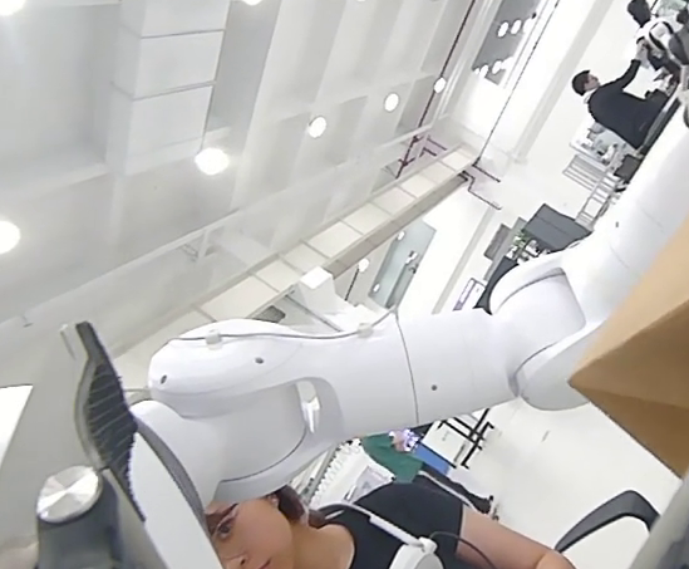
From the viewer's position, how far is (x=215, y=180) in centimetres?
511.1

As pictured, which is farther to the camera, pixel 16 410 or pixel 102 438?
pixel 16 410

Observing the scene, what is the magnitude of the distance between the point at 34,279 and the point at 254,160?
189.7 cm

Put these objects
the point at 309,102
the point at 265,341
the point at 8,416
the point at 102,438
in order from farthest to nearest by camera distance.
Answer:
the point at 309,102 → the point at 265,341 → the point at 8,416 → the point at 102,438

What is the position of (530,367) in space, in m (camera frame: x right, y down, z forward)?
(0.144, 0.063, 0.453)

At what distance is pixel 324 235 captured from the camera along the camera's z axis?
20.280ft

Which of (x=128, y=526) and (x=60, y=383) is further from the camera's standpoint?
(x=60, y=383)

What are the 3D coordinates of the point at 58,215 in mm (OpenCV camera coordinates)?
(-1965, -490, 4409)

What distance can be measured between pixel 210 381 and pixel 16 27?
402.1cm

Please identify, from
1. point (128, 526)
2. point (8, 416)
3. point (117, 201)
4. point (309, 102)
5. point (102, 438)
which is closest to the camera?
point (128, 526)

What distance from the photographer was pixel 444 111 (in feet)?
20.56

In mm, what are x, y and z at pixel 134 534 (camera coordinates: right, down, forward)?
(-27, 32, 80)

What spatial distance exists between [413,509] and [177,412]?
51.1cm

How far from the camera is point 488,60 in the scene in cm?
585.2

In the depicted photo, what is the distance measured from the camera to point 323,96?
532.4 cm

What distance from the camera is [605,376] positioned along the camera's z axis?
0.13 metres

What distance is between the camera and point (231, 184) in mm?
5231

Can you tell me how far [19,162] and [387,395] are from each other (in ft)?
14.18

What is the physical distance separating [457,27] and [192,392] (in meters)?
6.30

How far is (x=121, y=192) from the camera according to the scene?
451.7cm

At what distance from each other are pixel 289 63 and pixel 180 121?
3.281ft

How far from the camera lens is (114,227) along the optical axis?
15.454ft

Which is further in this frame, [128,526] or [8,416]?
[8,416]
